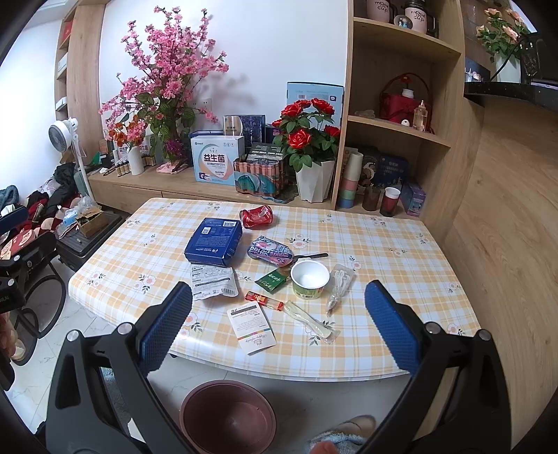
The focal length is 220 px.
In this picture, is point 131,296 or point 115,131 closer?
point 131,296

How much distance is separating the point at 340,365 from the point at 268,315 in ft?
0.608

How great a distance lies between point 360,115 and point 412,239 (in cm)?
47.5

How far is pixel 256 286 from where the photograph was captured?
498mm

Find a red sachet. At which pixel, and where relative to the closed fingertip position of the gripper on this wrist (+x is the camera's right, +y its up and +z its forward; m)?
(263, 301), offset (-0.036, -0.133, 0.323)

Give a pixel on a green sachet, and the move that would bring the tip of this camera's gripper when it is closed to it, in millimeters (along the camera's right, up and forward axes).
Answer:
[274,279], offset (-13, -95, 368)

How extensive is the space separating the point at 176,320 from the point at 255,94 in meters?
1.205

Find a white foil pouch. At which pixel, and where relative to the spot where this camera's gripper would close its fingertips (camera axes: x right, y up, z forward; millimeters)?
(212, 281), offset (-156, -97, 342)

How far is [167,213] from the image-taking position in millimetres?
755

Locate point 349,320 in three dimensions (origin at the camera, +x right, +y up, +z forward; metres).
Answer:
(0.154, -0.210, 0.420)

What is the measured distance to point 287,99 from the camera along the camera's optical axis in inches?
36.30

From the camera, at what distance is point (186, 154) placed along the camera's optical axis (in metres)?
1.227

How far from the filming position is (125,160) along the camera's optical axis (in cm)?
120.8

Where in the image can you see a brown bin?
[228,415]

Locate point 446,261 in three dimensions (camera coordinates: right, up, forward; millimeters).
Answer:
(570, -129, 561)

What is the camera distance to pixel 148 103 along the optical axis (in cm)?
94.4

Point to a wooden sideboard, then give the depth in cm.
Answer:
(157, 184), 107.0 cm

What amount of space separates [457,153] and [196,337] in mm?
974

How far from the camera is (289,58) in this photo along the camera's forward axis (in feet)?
2.836

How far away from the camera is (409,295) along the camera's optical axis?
0.466 metres

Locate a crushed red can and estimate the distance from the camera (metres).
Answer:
(257,217), 0.688 metres

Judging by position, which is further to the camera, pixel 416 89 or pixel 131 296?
pixel 416 89

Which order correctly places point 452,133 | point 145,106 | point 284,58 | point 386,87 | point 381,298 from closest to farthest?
point 381,298, point 452,133, point 386,87, point 284,58, point 145,106
